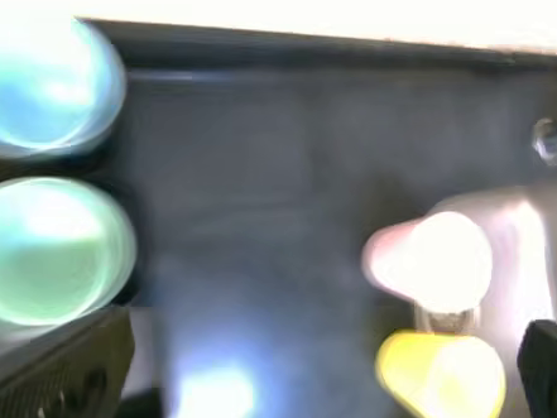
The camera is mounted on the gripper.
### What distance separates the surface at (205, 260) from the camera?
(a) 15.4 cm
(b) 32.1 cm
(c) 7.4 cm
b

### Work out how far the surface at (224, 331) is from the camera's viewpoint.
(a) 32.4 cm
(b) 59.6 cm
a

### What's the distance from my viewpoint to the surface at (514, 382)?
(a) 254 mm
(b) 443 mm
b

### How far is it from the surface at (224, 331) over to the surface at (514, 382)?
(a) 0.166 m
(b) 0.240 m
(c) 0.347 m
c

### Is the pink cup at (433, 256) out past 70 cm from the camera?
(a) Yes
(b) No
b

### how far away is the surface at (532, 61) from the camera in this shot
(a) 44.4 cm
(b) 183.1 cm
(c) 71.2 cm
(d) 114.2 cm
a

